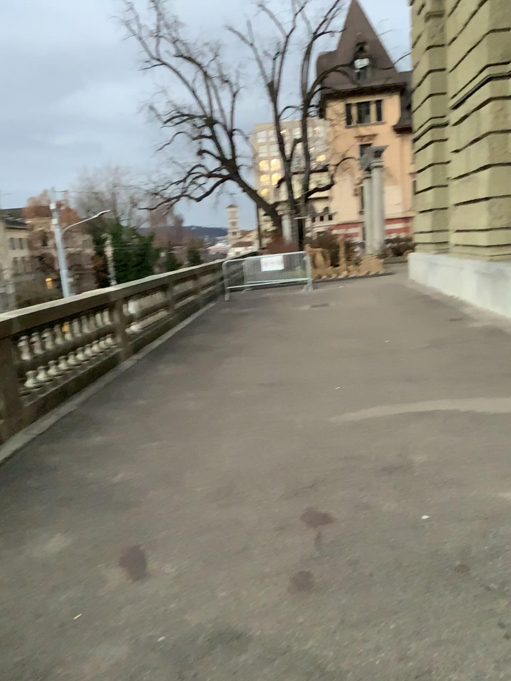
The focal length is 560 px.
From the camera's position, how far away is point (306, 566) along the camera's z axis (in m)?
2.58

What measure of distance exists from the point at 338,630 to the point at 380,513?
3.03 ft

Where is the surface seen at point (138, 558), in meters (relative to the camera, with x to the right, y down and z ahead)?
(-0.59, 1.14, 2.84)

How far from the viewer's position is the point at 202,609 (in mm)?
2379

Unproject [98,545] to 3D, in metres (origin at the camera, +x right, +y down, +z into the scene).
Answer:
(-0.84, 1.15, 3.04)

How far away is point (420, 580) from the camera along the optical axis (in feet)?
7.79

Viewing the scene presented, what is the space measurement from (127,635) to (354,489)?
152 cm

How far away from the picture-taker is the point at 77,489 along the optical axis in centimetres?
384

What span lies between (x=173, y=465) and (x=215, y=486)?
574mm

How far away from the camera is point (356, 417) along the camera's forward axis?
4.54 m

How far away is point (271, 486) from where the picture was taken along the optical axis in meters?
3.48

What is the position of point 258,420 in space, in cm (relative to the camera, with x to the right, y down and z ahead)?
(3, 74, 478)

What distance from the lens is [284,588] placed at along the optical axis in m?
2.44

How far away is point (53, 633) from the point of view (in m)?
2.37

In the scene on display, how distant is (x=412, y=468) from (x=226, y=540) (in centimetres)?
128

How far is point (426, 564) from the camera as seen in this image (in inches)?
97.7
